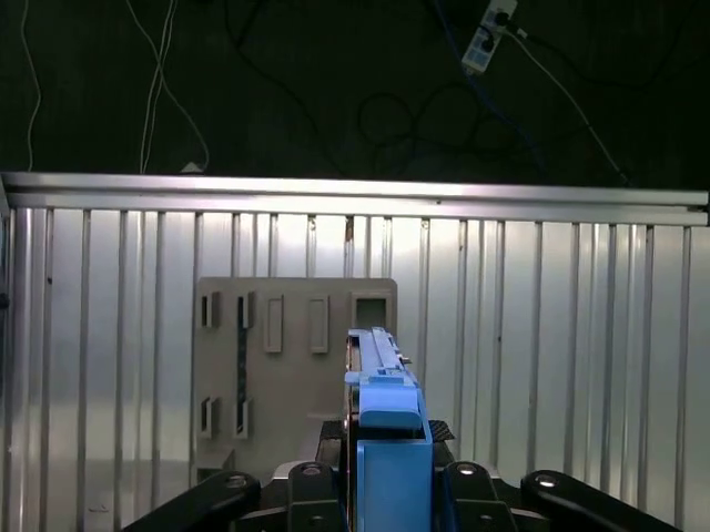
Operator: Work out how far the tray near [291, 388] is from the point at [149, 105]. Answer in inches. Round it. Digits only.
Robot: 47
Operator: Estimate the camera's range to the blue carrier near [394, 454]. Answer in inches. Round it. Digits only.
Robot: 5
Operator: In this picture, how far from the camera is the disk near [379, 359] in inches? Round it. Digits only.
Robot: 7
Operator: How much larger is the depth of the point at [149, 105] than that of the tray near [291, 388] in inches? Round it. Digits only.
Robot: 34
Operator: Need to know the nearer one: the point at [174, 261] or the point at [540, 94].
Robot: point at [174, 261]
